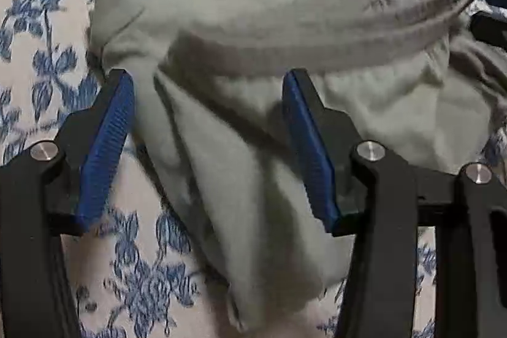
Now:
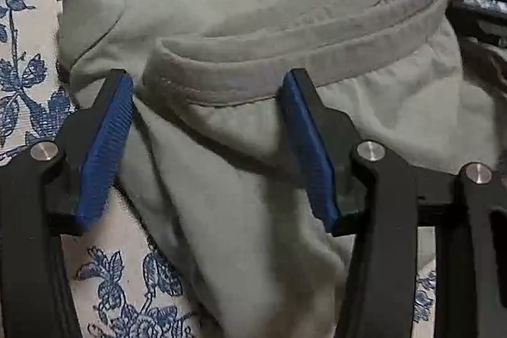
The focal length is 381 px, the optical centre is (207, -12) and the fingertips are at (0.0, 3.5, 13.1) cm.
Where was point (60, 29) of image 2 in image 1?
[92, 22]
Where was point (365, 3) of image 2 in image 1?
[357, 9]
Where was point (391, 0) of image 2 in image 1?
[380, 7]
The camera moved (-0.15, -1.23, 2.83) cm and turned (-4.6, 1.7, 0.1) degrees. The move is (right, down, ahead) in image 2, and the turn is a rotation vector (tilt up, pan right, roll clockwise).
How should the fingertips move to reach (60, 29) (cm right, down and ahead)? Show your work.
Same point in image 1: (92, 22)
Lens distortion: small
Corrected for the turn = (92, 22) rotated by (4.6, -1.7, -0.1) degrees = (80, -8)
Shift in y = -8 - 29 = -37 px
Pixels from centre = -8 - (-12) = 4 px
Depth = (focal length × move down - pixels from centre × move ahead) / shift = (381 × (-1.23) - 4 × 2.83) / (-37) = (-468.63 - 11.32) / (-37) = -479.95 / (-37) = 13.0 cm
Right of the camera ≈ -5.3 cm
Down from the camera ≈ 1.5 cm
From the fingertips = (right, down, depth) - fingertips = (-5.3, 1.5, 13.0) - (0.0, 3.5, 13.1) = (-5.3, -2.0, -0.1) cm
Is that point where the fingertips would close? no
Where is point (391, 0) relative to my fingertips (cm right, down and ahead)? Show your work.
Same point in image 1: (380, 7)
Lens distortion: too large to triangulate
Depth by eye ≈ 15.2 cm
Right of the camera ≈ 8.0 cm
Down from the camera ≈ 0.5 cm
From the fingertips = (right, down, depth) - fingertips = (8.0, 0.5, 15.2) - (0.0, 3.5, 13.1) = (8.0, -3.0, 2.1) cm
Is that point where the fingertips would close? no
